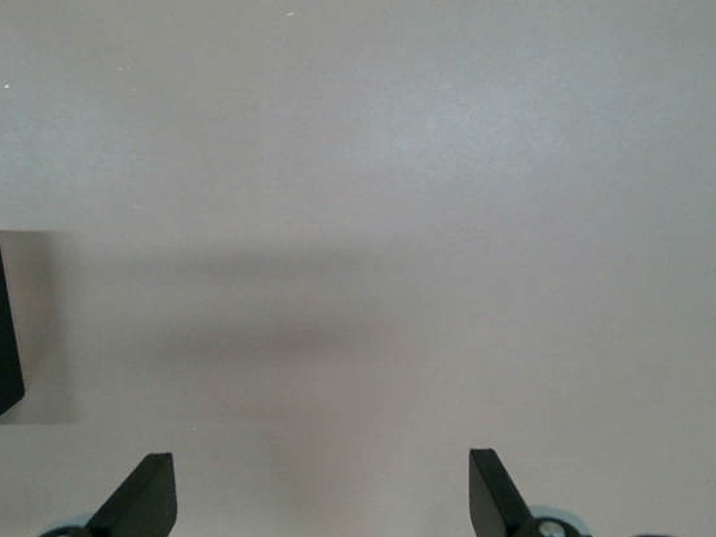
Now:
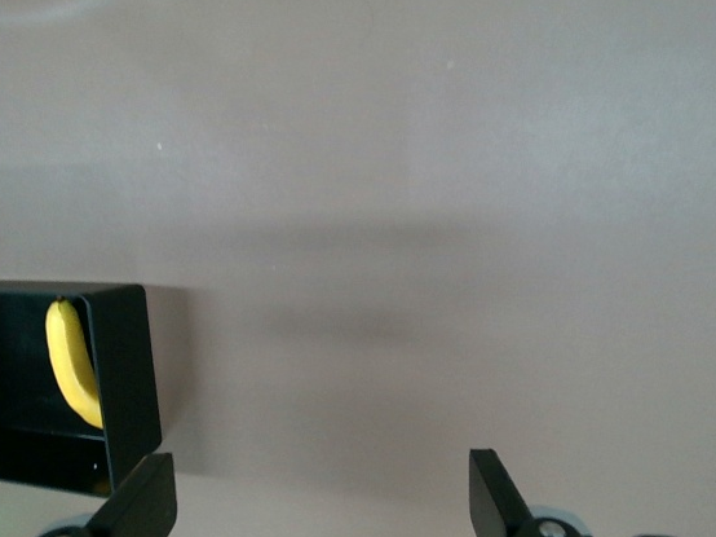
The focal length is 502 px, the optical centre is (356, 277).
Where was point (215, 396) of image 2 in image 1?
[80, 340]
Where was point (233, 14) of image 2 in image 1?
out of view
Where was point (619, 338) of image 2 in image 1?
[445, 252]
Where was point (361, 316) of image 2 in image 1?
[223, 248]
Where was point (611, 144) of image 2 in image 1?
[429, 86]
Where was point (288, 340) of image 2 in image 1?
[154, 277]
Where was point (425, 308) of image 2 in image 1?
[282, 236]
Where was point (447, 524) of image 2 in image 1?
[312, 436]
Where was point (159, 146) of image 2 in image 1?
[7, 85]
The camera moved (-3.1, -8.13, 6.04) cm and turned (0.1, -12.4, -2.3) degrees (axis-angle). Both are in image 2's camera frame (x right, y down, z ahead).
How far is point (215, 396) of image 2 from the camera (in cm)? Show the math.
Match in image 1: (80, 340)
Lens distortion: small
Corrected for the turn = (80, 340) rotated by (-0.1, 12.4, 2.3) degrees = (206, 327)
Shift in y = 327 − 396 = -69 px
Pixels from centre = 327 − 277 = 50 px
Depth = (focal length × move down − pixels from centre × move ahead) ÷ shift = (502 × (-8.13) − 50 × 6.04) ÷ (-69) = (-4081.26 − 302) ÷ (-69) = -4383.26 ÷ (-69) = 63.5 cm
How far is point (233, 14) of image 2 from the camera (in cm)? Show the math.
Match in image 1: out of view, so can't triangulate
Depth ≈ 54.1 cm
